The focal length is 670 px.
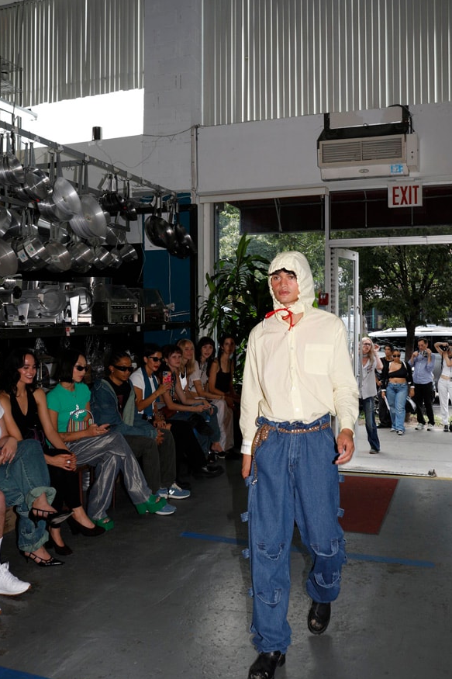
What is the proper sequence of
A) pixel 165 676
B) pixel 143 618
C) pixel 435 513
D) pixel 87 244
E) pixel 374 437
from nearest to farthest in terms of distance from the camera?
pixel 165 676
pixel 143 618
pixel 435 513
pixel 87 244
pixel 374 437

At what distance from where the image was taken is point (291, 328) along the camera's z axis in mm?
2736

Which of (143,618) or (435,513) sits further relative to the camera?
(435,513)

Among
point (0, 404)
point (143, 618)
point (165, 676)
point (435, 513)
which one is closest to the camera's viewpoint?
point (165, 676)

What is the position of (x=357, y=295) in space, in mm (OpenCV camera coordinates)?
(1448, -486, 7318)

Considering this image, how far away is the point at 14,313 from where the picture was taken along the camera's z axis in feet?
16.5

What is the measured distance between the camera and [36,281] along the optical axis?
5.51 meters

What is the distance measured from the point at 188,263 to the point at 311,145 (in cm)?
178

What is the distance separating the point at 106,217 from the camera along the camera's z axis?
19.6ft

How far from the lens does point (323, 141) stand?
6.31m

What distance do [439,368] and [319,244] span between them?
2920 millimetres

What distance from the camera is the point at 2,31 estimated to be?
333 inches

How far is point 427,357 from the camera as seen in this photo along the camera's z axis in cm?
840

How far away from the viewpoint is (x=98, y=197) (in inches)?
239

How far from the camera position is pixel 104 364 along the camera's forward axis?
641 centimetres

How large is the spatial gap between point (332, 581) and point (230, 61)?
592 centimetres

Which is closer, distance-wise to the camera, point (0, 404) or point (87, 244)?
point (0, 404)

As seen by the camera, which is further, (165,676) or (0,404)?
(0,404)

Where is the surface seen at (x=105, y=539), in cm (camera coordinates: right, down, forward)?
(-75, 124, 420)

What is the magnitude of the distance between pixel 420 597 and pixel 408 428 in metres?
5.26

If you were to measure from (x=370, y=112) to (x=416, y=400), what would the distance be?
3.92 meters

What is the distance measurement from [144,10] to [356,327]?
418cm

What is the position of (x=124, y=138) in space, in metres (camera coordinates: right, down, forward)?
(-1.12, -2.22, 7.43)
